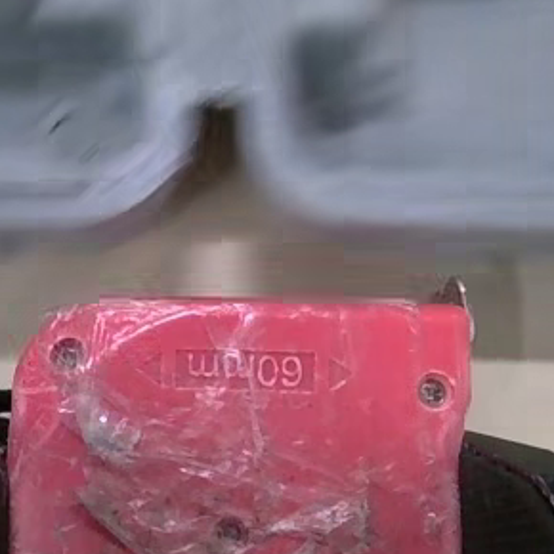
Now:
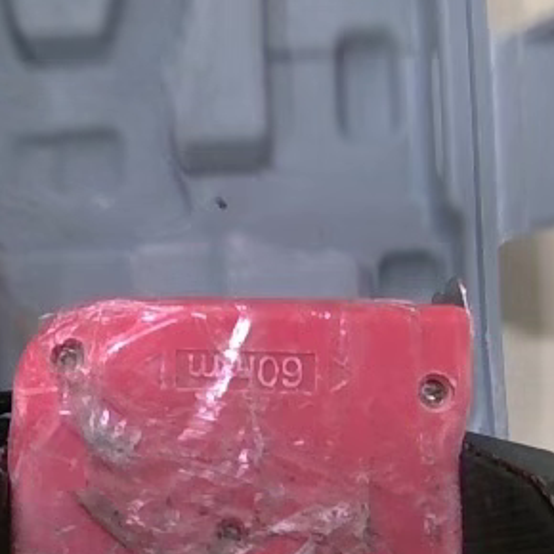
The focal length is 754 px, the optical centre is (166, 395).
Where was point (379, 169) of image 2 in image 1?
out of view
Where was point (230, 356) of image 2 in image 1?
moved
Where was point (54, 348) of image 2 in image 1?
moved
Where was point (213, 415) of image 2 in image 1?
moved
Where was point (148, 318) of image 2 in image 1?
moved
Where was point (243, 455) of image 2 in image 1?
moved
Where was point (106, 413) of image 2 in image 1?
moved
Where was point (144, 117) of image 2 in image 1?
out of view
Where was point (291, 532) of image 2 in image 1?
moved
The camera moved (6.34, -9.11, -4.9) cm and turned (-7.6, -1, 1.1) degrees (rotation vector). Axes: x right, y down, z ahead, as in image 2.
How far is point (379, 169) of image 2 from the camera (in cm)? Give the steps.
In image 1: out of view, so can't triangulate
Depth ≈ 15.8 cm
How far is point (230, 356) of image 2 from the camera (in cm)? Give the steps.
In image 1: it moved, so can't triangulate
Depth ≈ 9.0 cm
